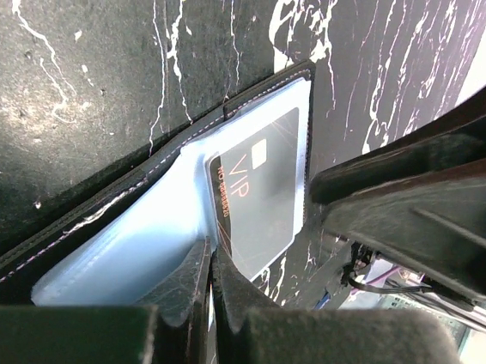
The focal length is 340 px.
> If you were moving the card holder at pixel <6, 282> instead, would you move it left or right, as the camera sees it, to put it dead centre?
right
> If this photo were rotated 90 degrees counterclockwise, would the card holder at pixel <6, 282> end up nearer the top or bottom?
bottom
